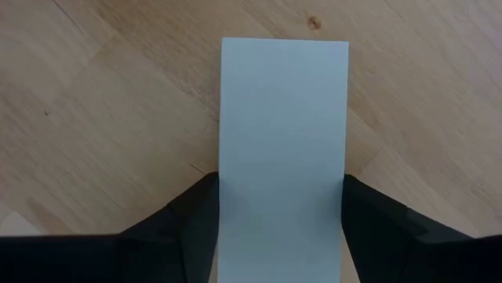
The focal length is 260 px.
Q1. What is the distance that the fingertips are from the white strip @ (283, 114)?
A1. 32 mm.

